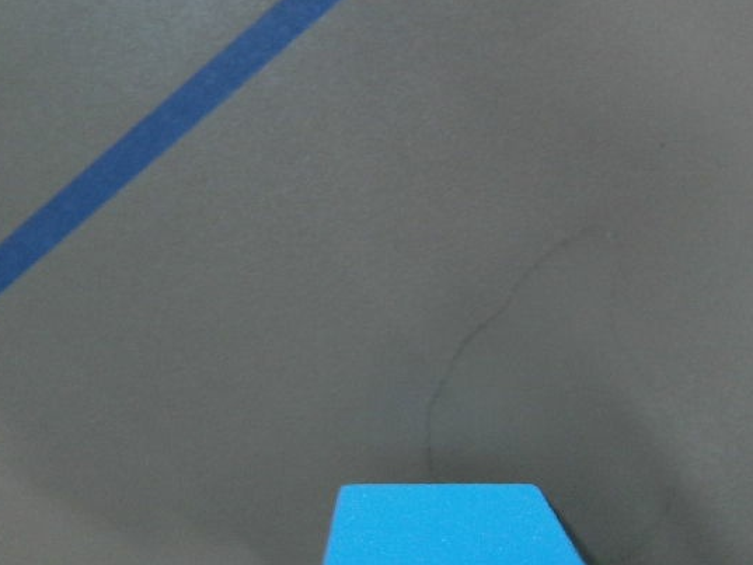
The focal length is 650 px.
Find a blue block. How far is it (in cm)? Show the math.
Position in the image: (464, 540)
Endpoints: (328, 541), (570, 541)
Size in pixels = 570 - 328 = 242 px
Physical size ≈ 4.6 cm
Depth = focal length · physical size / size in pixels = 650 · 4.6 / 242 = 12.4 cm
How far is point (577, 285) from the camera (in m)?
0.169
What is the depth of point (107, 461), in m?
0.178
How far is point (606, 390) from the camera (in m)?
0.170
